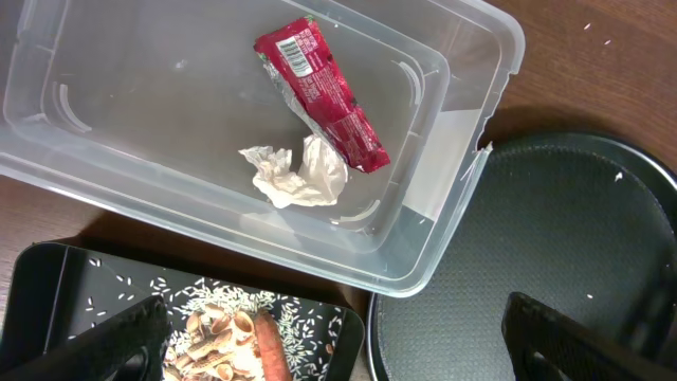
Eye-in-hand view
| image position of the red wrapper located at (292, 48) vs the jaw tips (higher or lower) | higher |
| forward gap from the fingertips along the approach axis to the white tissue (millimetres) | 175 |
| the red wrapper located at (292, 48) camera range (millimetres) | 270 |
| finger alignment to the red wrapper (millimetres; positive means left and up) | (37, 55) |
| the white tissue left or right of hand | left |
